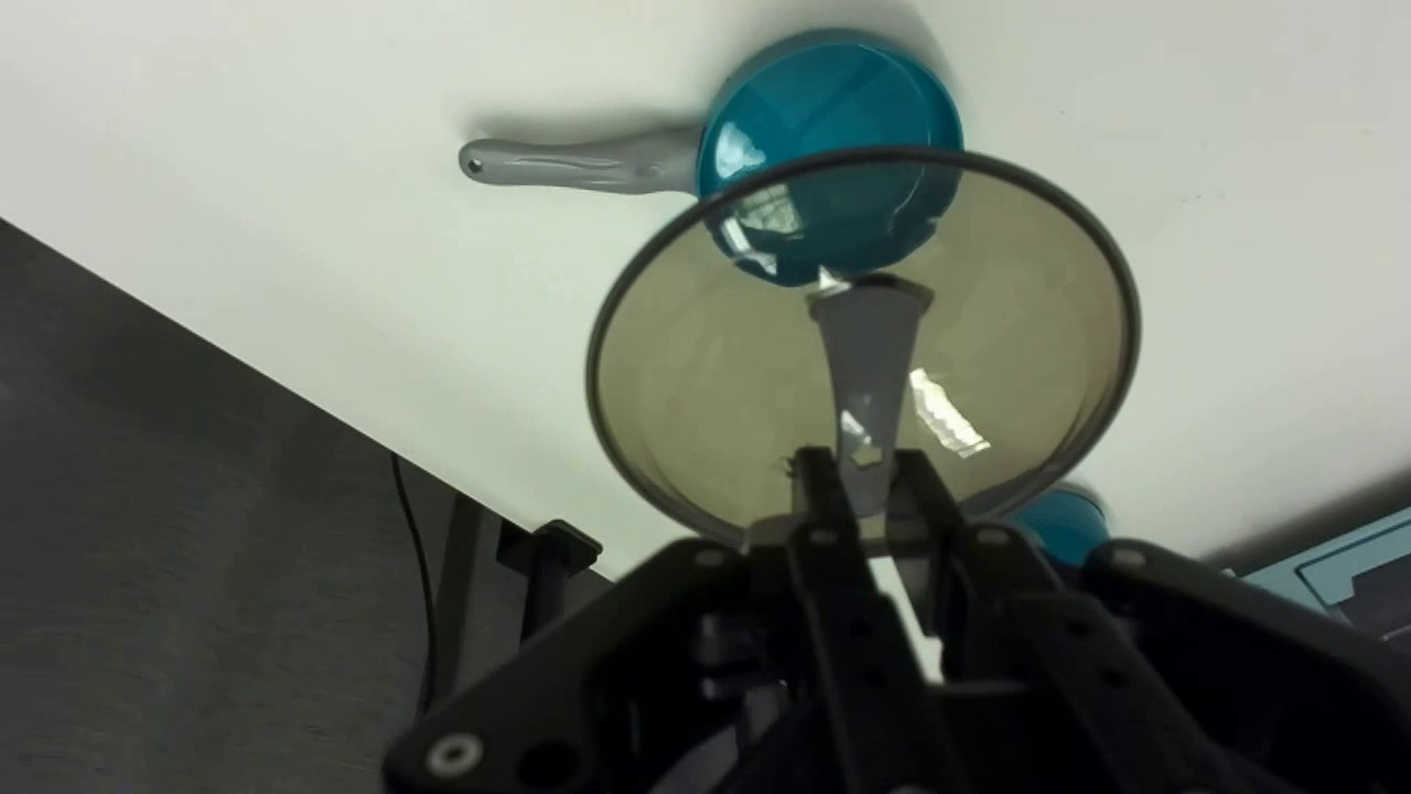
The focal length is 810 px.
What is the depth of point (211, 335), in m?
0.415
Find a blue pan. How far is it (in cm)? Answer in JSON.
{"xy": [830, 92], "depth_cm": 33.6}
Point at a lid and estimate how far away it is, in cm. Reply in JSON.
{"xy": [874, 376], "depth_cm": 17.0}
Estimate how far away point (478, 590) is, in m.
1.288
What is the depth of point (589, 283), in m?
0.413
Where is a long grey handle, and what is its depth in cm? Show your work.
Position in the image: (639, 163)
Edges: (460, 161), (696, 161)
Apparent size = 696 - 460 = 236 px
Real size ≈ 10.1 cm
Distance from the camera = focal length * real size / apparent size = 810 * 10.1 / 236 = 34.7 cm
